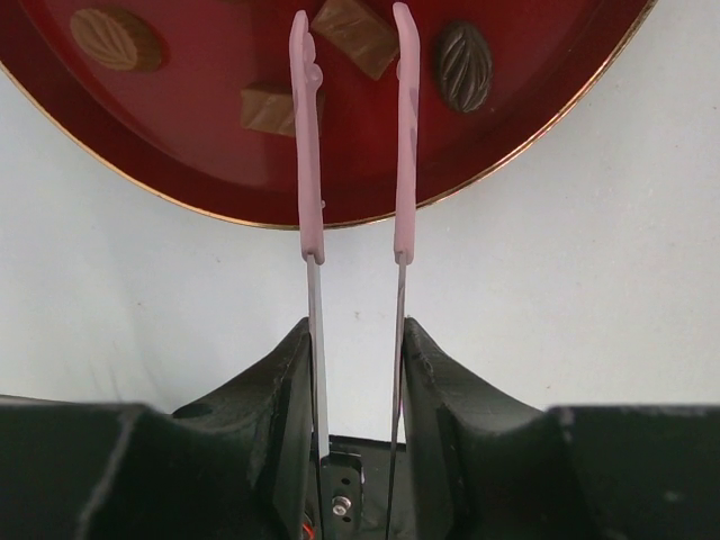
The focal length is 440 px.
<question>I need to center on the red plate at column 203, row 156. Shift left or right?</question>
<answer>left</answer>
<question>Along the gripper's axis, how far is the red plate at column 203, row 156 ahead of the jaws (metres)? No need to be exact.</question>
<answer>0.11 m</answer>
